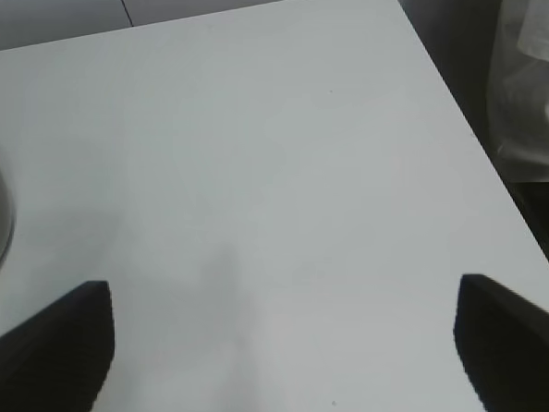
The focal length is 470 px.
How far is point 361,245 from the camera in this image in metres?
0.392

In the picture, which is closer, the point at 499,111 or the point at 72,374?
the point at 72,374

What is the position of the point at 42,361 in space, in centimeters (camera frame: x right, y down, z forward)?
(-4.3, 2.9, 9.0)

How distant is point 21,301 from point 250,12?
457 mm

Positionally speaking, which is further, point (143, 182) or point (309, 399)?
point (143, 182)

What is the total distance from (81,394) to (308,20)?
1.935ft

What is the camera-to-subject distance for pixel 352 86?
52.3 cm

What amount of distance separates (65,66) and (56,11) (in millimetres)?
108

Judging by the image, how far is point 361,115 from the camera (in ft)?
1.613

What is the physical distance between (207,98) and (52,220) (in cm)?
20.8

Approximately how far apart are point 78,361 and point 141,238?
1.037ft

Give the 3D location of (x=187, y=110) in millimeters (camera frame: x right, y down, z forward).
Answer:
(-96, -105, 518)

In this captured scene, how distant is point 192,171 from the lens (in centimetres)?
45.9

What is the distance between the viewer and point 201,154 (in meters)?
0.473

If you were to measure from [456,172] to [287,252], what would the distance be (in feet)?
0.572

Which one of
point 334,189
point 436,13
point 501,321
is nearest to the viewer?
point 501,321

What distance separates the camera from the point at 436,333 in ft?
1.122

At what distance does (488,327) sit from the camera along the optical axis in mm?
107

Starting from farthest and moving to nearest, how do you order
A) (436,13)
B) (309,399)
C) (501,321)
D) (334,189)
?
(436,13) > (334,189) > (309,399) > (501,321)

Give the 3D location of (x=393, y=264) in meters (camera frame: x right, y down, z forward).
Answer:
(0.094, 0.047, 0.379)

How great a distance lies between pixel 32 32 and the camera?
65.5cm

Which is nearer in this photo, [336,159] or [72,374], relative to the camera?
[72,374]

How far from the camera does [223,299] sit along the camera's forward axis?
0.370 meters
